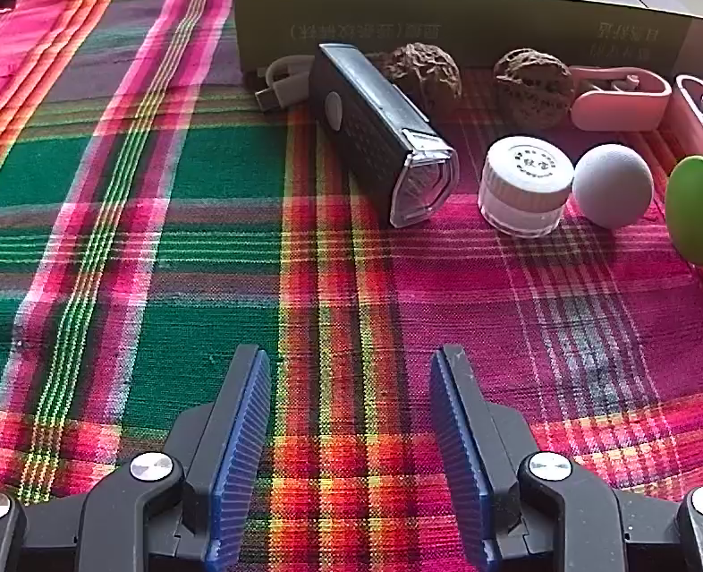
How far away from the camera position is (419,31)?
0.198 meters

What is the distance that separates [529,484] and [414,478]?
0.135 ft

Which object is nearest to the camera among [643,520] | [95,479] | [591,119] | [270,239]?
[643,520]

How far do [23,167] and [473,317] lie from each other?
165 millimetres

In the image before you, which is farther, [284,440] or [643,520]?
[284,440]

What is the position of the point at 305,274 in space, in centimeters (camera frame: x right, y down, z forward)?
(-1.2, -0.3, 14.9)

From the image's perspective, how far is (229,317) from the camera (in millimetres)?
140

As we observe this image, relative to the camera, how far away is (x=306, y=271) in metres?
0.149

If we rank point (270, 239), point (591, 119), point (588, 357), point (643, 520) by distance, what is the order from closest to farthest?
point (643, 520) → point (588, 357) → point (270, 239) → point (591, 119)

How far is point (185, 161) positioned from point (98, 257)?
4.7 cm

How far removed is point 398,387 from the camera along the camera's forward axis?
0.129 m

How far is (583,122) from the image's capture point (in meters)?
0.187

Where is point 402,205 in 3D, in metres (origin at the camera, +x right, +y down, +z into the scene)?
(0.014, -0.022, 0.152)

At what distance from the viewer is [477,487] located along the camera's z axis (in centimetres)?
7.6

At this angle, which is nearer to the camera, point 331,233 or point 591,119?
point 331,233

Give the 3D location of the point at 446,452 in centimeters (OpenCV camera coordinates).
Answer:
(1.8, 3.2, 10.0)

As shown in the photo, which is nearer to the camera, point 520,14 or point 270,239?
point 270,239

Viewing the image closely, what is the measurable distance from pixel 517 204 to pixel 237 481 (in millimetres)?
105

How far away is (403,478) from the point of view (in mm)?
115

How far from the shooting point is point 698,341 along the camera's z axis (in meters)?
0.134

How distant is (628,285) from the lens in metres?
0.147

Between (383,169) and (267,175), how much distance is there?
0.141ft

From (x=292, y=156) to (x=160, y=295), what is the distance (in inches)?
2.63
